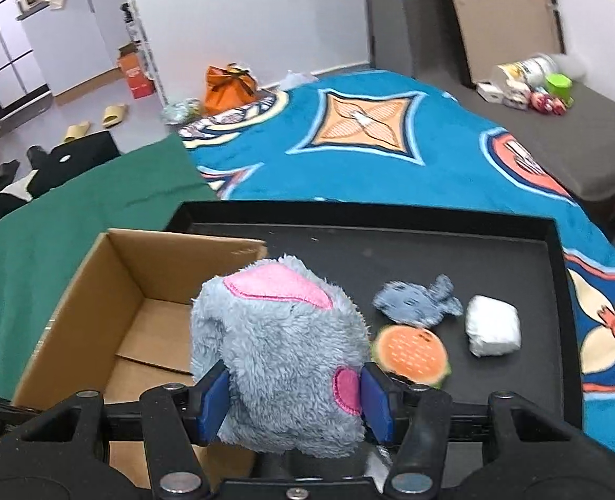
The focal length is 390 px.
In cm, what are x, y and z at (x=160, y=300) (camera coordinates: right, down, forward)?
(-14.2, 4.8, 36.1)

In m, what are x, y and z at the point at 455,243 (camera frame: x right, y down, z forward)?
(0.146, -0.008, 0.372)

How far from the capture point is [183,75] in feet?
4.921

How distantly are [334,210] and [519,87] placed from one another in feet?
1.590

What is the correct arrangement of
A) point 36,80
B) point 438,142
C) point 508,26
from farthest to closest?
point 36,80 → point 508,26 → point 438,142

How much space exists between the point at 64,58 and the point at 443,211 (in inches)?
107.59

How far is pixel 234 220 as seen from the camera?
44.1 cm

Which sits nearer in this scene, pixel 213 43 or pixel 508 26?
pixel 508 26

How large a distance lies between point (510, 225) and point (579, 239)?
89 millimetres

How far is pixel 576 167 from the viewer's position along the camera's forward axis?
47.4 centimetres

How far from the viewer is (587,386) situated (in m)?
0.257

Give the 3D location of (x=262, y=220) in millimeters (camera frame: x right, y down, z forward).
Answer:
(-49, -32, 431)

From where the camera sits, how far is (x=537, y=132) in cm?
55.6

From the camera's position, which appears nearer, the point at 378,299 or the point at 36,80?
the point at 378,299

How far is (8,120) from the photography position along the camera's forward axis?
238.9 centimetres

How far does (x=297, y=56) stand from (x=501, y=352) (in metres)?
1.585

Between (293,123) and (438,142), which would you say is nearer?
(438,142)

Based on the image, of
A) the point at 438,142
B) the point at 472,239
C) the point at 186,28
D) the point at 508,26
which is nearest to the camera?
the point at 472,239

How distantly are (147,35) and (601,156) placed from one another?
1573 mm

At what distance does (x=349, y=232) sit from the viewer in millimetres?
406

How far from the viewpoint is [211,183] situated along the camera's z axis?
520mm

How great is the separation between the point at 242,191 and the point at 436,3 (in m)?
0.544

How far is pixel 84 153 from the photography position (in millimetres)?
1139
